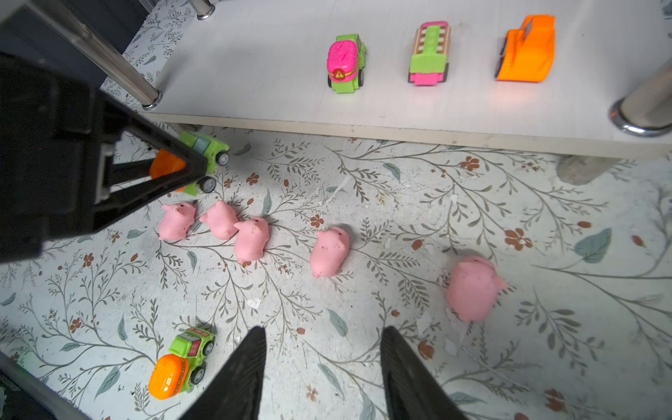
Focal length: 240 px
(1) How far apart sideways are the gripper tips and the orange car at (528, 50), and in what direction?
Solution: right 14.1 centimeters
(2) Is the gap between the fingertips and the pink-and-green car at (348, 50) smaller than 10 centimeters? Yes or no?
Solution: no
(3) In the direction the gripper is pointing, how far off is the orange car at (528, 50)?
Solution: 12.3 centimeters
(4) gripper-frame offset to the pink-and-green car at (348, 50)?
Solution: right 2.3 centimeters, then up 10.7 centimeters, then forward 16.3 centimeters
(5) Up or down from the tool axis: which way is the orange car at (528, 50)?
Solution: up
